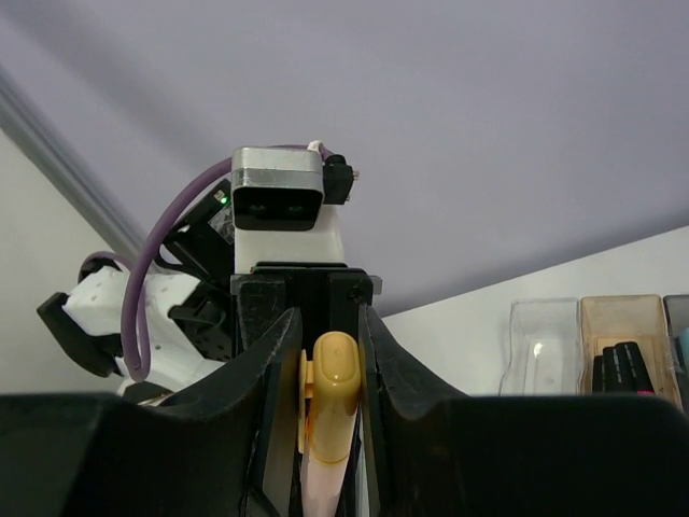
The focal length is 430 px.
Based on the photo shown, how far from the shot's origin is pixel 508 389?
1.729 ft

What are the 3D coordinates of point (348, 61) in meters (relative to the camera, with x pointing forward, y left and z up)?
(0.527, -0.002, 0.248)

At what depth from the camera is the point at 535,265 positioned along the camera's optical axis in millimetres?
685

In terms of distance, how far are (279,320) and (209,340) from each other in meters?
0.232

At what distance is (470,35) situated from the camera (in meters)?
0.498

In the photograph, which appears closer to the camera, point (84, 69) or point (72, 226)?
point (84, 69)

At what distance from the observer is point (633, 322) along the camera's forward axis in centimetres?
49.6

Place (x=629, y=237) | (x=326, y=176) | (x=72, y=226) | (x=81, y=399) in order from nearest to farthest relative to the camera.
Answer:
(x=81, y=399) → (x=326, y=176) → (x=629, y=237) → (x=72, y=226)

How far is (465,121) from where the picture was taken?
22.02 inches

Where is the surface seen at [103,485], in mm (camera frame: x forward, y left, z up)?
(36, 20, -19)

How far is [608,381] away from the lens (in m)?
0.457

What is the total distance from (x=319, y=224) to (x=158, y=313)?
212mm

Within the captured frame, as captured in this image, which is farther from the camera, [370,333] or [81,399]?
[370,333]

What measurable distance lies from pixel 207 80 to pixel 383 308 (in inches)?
18.16

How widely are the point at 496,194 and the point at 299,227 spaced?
475 millimetres

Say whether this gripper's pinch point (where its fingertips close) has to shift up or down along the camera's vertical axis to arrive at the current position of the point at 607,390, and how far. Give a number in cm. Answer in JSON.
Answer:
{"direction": "down", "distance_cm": 11.9}

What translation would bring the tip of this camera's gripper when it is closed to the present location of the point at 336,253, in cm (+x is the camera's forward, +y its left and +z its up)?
(7.2, 0.0, 2.3)

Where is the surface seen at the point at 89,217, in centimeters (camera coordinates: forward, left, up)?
(66.8, 40.6, 7.1)

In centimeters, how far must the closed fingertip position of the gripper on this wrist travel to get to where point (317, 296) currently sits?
5.9

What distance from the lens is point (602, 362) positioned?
48.2cm

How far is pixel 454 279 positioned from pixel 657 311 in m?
0.298

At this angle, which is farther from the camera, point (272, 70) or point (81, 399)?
point (272, 70)

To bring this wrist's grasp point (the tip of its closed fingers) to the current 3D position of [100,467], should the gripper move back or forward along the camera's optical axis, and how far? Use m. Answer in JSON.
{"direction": "back", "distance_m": 0.114}

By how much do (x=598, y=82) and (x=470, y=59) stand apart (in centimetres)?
16.0

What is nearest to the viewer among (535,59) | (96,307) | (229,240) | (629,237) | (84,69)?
(229,240)

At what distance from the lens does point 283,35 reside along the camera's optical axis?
0.513 metres

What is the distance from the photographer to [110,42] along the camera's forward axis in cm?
53.3
